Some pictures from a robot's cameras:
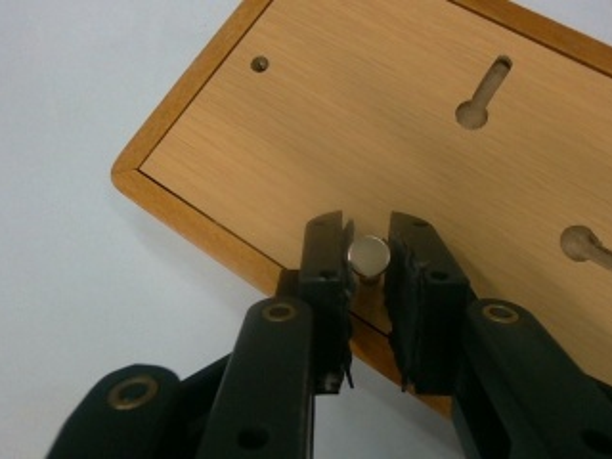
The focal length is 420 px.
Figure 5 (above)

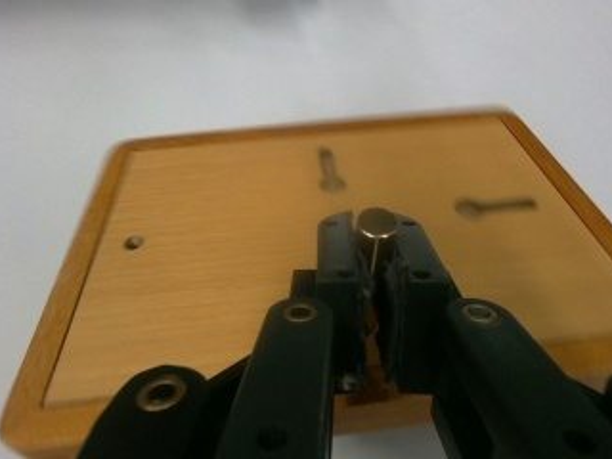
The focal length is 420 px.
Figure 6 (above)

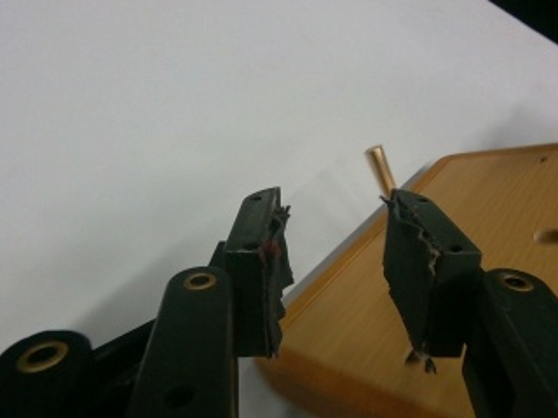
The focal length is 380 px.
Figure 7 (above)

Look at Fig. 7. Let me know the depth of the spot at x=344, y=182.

The range from the camera to the spot at x=344, y=182 is 21 cm.

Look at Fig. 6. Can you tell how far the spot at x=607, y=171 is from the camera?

The distance from the camera to the spot at x=607, y=171 is 19 cm.

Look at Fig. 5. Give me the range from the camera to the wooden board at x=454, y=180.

The wooden board at x=454, y=180 lies at roughly 11 cm from the camera.

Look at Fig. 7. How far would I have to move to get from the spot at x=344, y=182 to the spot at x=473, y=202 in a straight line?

The actual distance between the spot at x=344, y=182 and the spot at x=473, y=202 is close to 7 cm.

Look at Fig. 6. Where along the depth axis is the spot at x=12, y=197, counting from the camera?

The range from the camera to the spot at x=12, y=197 is 18 cm.

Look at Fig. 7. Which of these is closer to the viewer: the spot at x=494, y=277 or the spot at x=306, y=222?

Looking at the spot at x=494, y=277 and the spot at x=306, y=222, what sits nearer the lens is the spot at x=494, y=277.

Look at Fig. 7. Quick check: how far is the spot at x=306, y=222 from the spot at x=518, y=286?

The real-world distance between the spot at x=306, y=222 and the spot at x=518, y=286 is approximately 13 cm.

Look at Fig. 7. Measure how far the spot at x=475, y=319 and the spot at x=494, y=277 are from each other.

Measured point to point, the spot at x=475, y=319 and the spot at x=494, y=277 are 1 cm apart.

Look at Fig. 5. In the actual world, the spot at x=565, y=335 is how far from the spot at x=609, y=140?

Measured in 3D, the distance from the spot at x=565, y=335 to the spot at x=609, y=140 is 7 cm.

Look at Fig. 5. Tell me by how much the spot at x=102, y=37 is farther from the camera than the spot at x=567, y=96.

Relative to the spot at x=567, y=96, the spot at x=102, y=37 is further back by 4 cm.

